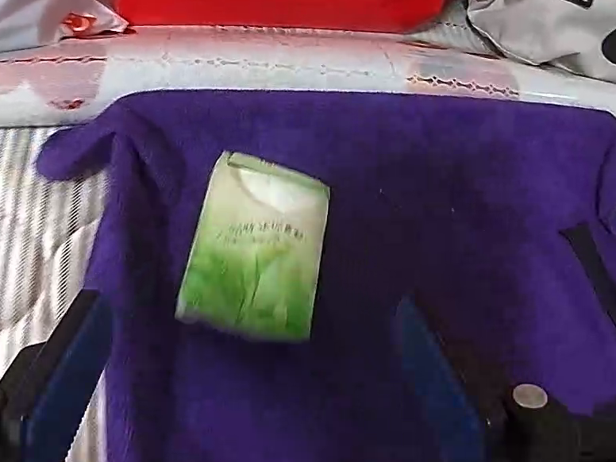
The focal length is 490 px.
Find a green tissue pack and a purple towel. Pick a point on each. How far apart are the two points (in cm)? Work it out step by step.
Green tissue pack: pixel (254, 256), depth ≈ 19.5 cm
Purple towel: pixel (342, 256), depth ≈ 23.1 cm
Gap in the image plane ≈ 4.3 cm
Depth gap = 23.1 - 19.5 = 3.6 cm
Total distance = √(gap in the image plane² + depth gap²) = √(4.3² + 3.6²) = 5.6 cm
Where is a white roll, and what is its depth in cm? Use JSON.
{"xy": [182, 81], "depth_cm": 23.4}
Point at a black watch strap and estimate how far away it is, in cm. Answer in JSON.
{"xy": [591, 264], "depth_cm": 24.9}
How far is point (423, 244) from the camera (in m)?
0.24
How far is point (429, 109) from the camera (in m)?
0.26
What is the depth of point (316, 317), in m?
0.21
